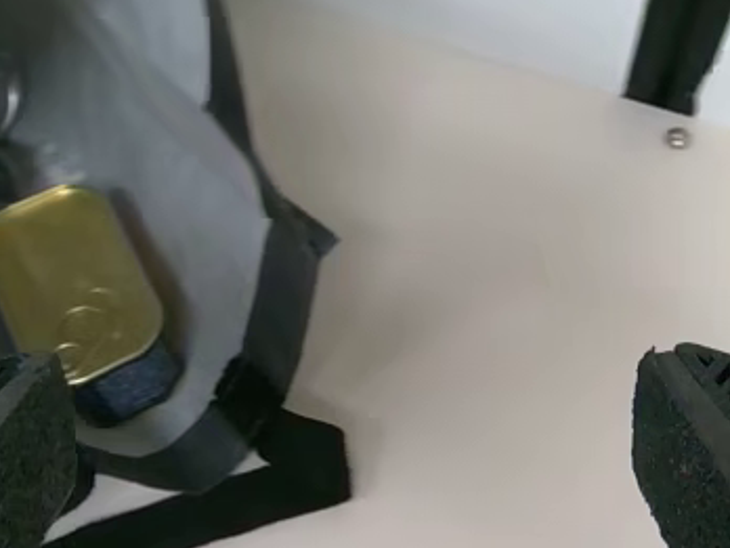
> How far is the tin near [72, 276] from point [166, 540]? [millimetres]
About 116 mm.
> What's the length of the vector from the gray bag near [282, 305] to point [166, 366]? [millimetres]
About 63 mm.
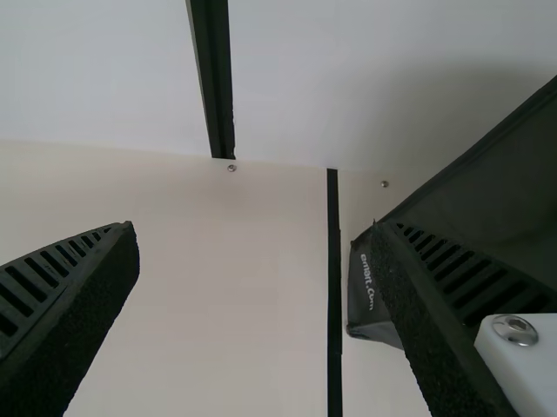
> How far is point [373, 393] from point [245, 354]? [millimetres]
About 165 mm.
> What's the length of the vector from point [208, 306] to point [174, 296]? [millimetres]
About 48 mm.
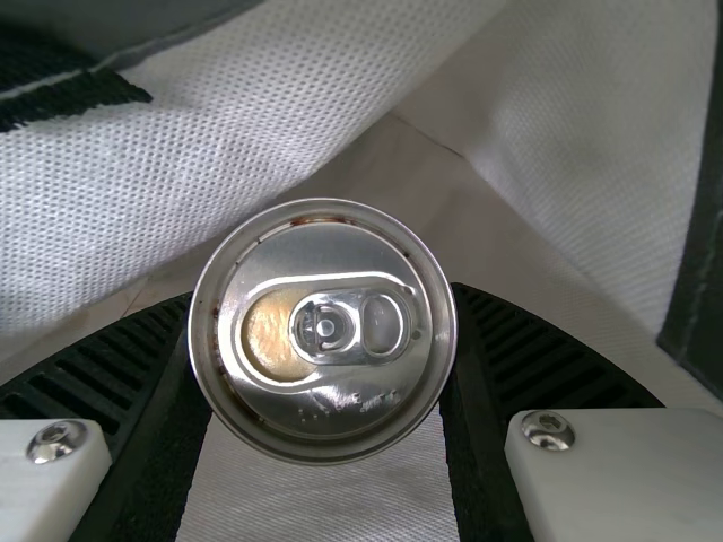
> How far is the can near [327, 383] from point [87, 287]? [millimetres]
About 56 mm.
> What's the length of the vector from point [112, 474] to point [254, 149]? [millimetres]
About 59 mm.
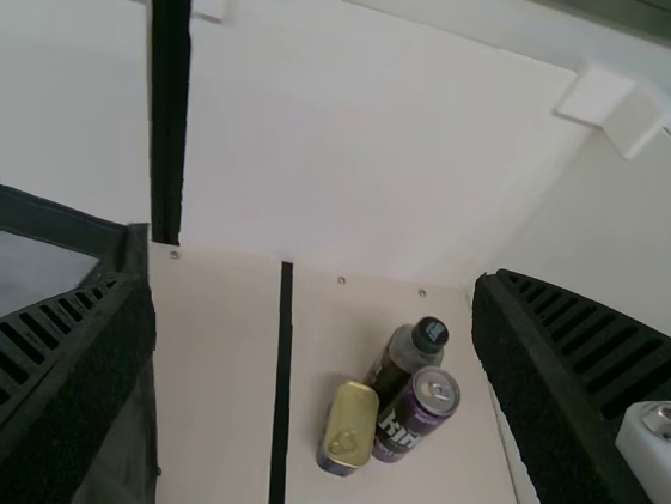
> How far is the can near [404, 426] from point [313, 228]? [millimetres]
About 310 mm.
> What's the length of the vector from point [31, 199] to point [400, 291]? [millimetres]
About 628 mm.
